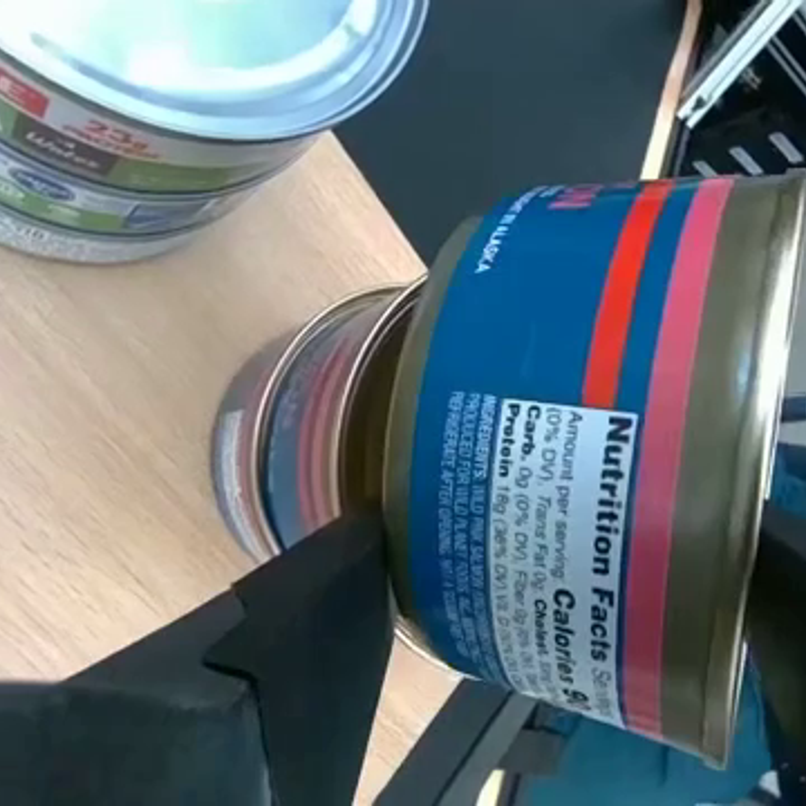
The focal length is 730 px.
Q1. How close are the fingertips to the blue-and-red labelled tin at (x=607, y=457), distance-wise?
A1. 2.8 cm

